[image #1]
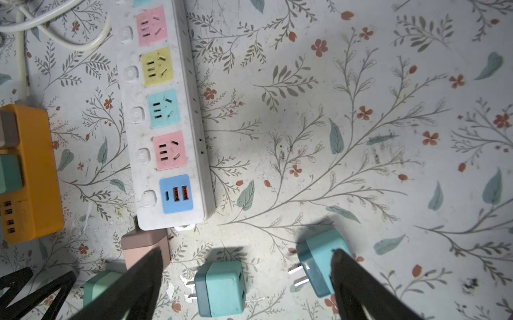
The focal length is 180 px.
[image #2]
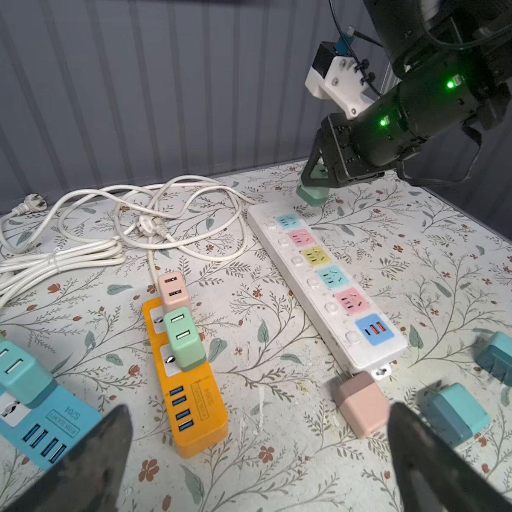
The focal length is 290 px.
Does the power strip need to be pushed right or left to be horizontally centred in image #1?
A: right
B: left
A
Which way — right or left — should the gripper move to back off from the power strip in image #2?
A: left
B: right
A
